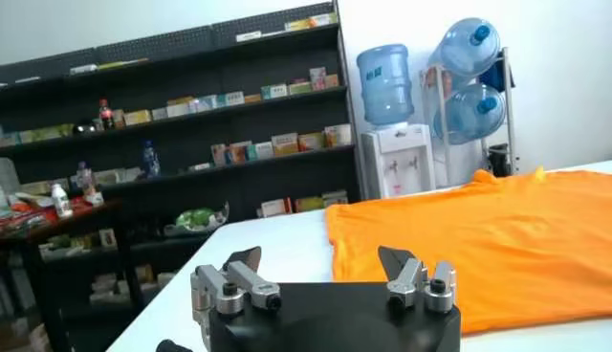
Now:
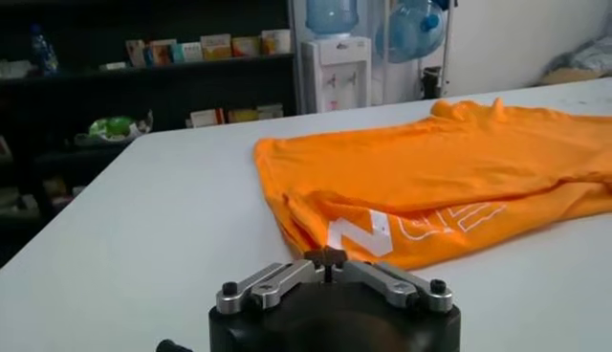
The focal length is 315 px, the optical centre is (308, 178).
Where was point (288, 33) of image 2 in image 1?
[348, 126]
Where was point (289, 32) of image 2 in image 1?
[349, 126]
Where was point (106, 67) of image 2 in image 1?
[194, 168]
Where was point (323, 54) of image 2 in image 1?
[383, 142]
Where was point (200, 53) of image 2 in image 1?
[271, 150]
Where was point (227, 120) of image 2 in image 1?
[294, 208]
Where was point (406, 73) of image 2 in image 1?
[470, 153]
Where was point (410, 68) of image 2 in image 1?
[474, 148]
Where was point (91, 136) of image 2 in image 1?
[177, 227]
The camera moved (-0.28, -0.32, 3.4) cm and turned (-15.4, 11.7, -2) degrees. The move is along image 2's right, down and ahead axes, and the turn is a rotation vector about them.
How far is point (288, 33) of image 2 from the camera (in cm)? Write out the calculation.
Match in image 1: (348, 126)
Lens distortion: small
Without the rotation = (348, 126) rotated by (15.4, -11.7, 2) degrees = (287, 33)
Parallax in x = 287 − 288 = -1 px, too small to triangulate
Depth by eye ≈ 155.1 cm
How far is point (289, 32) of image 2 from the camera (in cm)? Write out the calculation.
Match in image 1: (349, 126)
Lens distortion: small
Without the rotation = (349, 126) rotated by (15.4, -11.7, 2) degrees = (288, 34)
Parallax in y = 34 − 32 = 2 px, too small to triangulate
Depth by eye ≈ 155.1 cm
